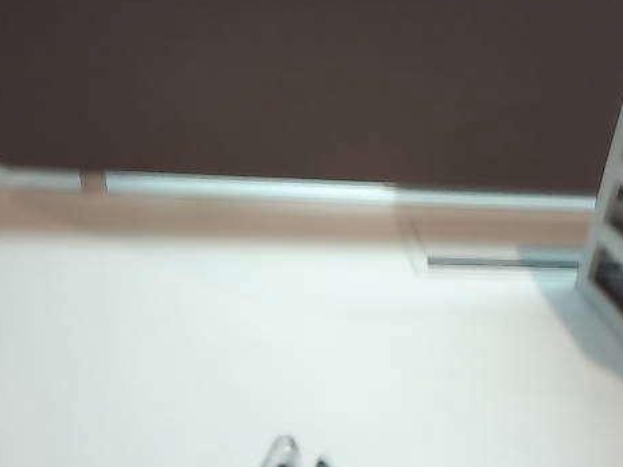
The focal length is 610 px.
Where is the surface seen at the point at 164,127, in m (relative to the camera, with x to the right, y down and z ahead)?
(-0.134, -0.098, 0.578)

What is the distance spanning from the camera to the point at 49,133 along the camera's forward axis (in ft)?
1.91

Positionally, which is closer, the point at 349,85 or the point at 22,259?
the point at 22,259

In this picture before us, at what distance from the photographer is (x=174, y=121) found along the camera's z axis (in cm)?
57.6

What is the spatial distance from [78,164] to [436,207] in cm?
35.4

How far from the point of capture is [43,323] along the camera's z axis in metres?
0.42

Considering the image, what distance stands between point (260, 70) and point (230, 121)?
0.185 ft

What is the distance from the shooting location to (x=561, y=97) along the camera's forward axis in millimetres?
563

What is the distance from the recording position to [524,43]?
0.54m

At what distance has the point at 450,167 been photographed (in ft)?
1.98

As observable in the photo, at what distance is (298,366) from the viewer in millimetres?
389

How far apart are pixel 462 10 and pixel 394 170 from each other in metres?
0.16

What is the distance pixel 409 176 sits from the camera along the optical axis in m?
0.61

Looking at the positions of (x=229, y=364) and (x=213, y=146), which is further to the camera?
(x=213, y=146)

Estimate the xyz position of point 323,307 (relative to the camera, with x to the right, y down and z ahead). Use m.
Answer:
(0.009, 0.055, 0.451)

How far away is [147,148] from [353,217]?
8.08 inches

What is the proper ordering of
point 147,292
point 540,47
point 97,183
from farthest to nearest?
point 97,183, point 540,47, point 147,292

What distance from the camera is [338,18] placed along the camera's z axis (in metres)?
0.53

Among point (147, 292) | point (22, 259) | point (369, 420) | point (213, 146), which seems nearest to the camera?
point (369, 420)

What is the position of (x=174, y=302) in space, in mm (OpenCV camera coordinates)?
(-99, 50, 452)

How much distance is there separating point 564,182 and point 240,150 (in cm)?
32.8

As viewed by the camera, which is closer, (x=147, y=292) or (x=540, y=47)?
(x=147, y=292)

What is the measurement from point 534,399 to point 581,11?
13.71 inches
